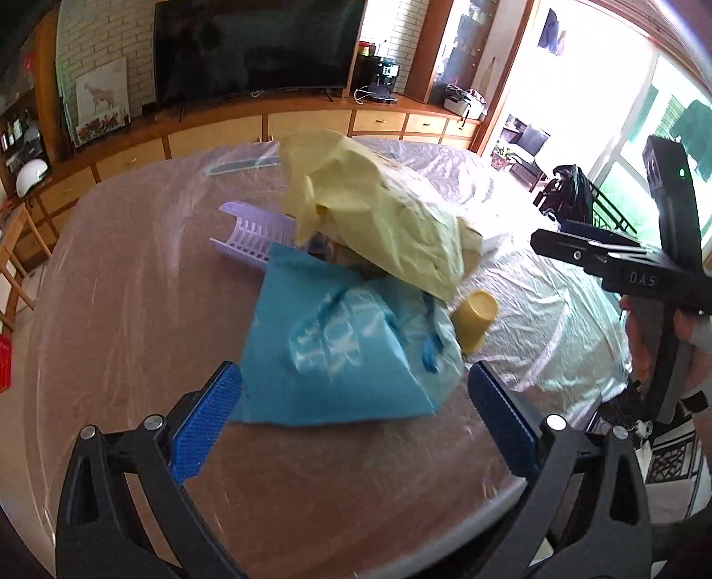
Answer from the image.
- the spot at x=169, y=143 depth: 106.4 centimetres
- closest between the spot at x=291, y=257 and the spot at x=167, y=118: the spot at x=291, y=257
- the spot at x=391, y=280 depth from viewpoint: 16.9 centimetres
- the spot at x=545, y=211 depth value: 144.6 centimetres
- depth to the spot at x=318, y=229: 11.9 centimetres
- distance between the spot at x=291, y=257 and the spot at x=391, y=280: 6.4 centimetres
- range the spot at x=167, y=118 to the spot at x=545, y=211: 244.6 centimetres
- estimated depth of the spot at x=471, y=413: 16.1 centimetres
